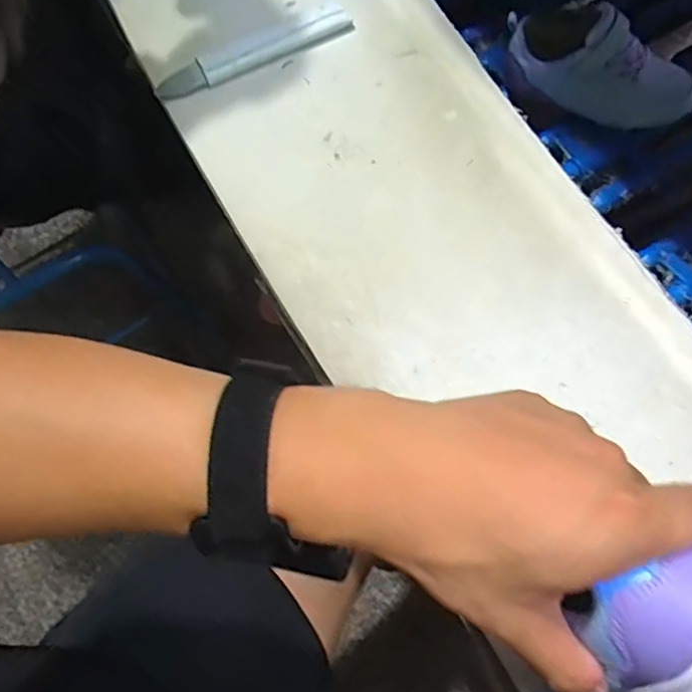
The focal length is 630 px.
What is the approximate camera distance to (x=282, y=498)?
8.89 inches

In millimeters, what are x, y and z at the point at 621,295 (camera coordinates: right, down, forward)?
(190, -35, 427)

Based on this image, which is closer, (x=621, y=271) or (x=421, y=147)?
(x=621, y=271)

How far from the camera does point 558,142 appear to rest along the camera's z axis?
1.824 feet

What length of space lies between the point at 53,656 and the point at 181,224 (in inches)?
27.26

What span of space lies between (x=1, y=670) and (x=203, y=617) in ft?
0.500

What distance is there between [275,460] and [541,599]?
11.4 cm

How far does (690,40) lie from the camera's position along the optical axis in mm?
588

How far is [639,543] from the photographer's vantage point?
223mm

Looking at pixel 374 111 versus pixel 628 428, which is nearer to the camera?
pixel 628 428

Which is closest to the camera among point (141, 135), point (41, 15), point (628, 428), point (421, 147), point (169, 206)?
point (628, 428)

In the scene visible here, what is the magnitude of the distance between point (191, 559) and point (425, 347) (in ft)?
0.938

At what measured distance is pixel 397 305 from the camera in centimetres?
43.9

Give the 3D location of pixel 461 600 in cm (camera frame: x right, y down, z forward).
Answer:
(4.3, 9.5, 23.7)

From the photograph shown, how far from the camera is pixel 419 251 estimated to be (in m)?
0.452

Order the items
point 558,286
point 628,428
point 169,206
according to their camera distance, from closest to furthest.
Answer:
1. point 628,428
2. point 558,286
3. point 169,206

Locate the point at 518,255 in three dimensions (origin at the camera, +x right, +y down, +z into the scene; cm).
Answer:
(12.5, -6.5, 44.9)

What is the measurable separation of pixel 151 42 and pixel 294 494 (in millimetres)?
453

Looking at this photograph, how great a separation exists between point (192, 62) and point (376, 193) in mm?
191

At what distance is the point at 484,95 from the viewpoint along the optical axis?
49.6 centimetres

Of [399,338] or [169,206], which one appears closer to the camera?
[399,338]

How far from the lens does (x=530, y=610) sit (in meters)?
0.238

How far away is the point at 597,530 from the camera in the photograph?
0.728 ft
